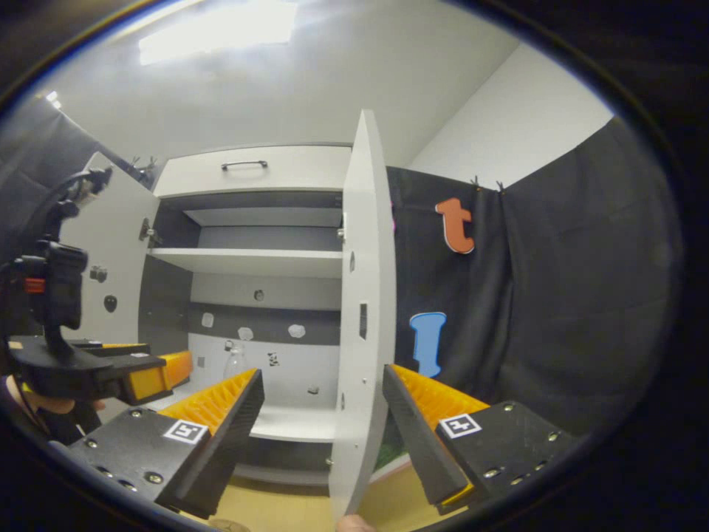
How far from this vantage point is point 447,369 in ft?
2.48

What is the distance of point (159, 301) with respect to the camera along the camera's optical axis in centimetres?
42.7

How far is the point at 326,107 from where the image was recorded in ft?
4.73

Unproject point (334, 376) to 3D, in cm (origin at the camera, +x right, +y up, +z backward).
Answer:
(-4.9, -36.4, -61.7)

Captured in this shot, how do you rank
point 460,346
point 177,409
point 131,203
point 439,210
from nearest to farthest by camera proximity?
point 177,409 < point 131,203 < point 460,346 < point 439,210

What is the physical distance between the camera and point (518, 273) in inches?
31.65

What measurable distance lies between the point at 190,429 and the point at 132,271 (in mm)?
484

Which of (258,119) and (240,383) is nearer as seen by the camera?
(240,383)

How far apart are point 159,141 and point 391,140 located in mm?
2207

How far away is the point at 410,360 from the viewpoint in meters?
0.75

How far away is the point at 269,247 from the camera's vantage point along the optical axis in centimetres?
64.4

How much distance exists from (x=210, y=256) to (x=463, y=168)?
164.4cm

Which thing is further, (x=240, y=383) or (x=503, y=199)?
(x=503, y=199)

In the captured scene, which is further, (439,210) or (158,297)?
(439,210)

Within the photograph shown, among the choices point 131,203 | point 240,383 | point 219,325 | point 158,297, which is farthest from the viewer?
point 219,325

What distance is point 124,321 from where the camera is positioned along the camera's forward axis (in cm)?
28.9

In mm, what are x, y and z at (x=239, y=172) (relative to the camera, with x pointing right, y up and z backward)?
(-245, 239, -438)

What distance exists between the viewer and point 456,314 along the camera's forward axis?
31.69 inches

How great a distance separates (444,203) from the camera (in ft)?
2.97

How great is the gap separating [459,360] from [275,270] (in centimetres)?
74.6

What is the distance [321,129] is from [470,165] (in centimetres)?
123.6

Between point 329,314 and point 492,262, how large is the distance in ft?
2.27

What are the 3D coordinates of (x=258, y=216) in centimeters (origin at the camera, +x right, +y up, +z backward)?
(-25.2, 15.3, -57.5)
